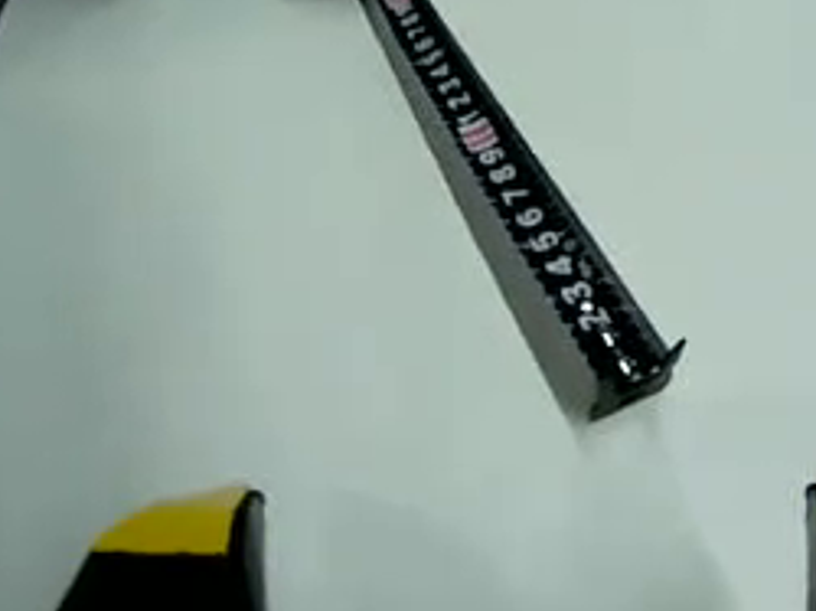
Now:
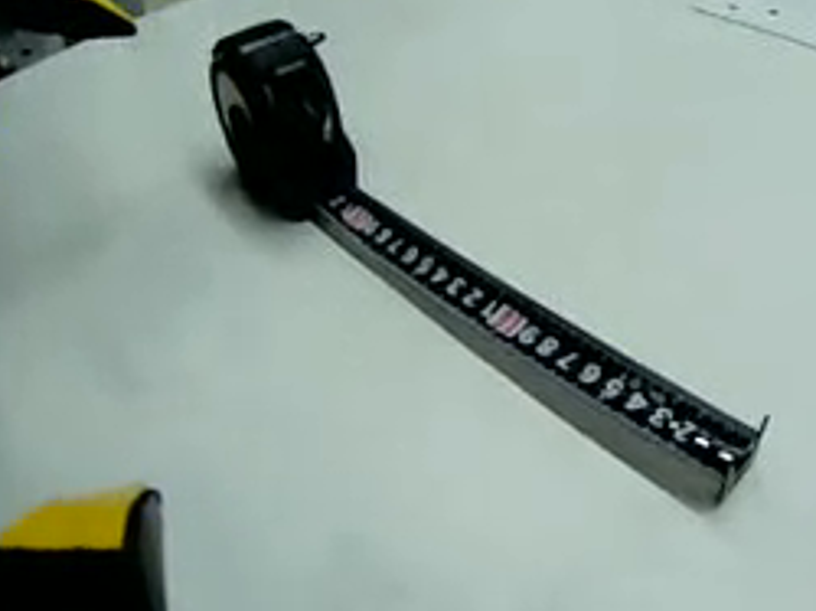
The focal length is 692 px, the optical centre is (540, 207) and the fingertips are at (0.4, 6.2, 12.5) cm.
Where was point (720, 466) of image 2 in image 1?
[610, 378]
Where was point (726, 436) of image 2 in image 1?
[633, 345]
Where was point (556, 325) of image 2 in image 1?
[522, 154]
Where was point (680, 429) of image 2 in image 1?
[590, 315]
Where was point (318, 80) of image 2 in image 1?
out of view
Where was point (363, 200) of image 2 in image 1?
out of view
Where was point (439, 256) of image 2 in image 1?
[448, 52]
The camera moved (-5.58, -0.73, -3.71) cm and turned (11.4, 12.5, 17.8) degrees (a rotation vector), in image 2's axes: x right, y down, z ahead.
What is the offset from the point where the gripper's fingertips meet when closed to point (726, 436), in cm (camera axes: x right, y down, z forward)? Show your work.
Match in image 1: (633, 345)
Lens distortion: large, but it mostly cancels out here
Corrected for the turn = (633, 345) rotated by (-11.4, -12.5, -17.8) degrees = (546, 478)
Disparity in x = 546 - 726 = -180 px
Pixels from centre = 546 - 540 = 6 px
Depth = (focal length * move right - pixels from centre * move ahead) / disparity = (692 * (-5.58) - 6 * (-3.71)) / (-180) = (-3861.36 - (-22.26)) / (-180) = -3839.1 / (-180) = 21.3 cm
Right of the camera ≈ 6.1 cm
Down from the camera ≈ 7.5 cm
Offset = (right, down, depth) - fingertips = (6.1, 7.5, 21.3) - (0.4, 6.2, 12.5) = (5.7, 1.3, 8.8) cm
Would closing now pinch that exact spot? no
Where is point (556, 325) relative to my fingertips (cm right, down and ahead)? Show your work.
Match in image 1: (522, 154)
Lens distortion: small
Corrected for the turn = (522, 154) rotated by (-11.4, -12.5, -17.8) degrees = (375, 324)
Disparity in x = 375 - 556 = -181 px
Pixels from centre = 375 - 540 = -165 px
Depth = (focal length * move right - pixels from centre * move ahead) / disparity = (692 * (-5.58) - (-165) * (-3.71)) / (-181) = (-3861.36 - 612.15) / (-181) = -4473.51 / (-181) = 24.7 cm
Right of the camera = (x - centre x) * depth / focal length = (556 - 540) * 24.7 / 692 = 0.6 cm
Down from the camera = (y - centre y) * depth / focal length = (325 - 207) * 24.7 / 692 = 4.2 cm
Offset = (right, down, depth) - fingertips = (0.6, 4.2, 24.7) - (0.4, 6.2, 12.5) = (0.2, -2.0, 12.2) cm
Would closing now pinch that exact spot? no
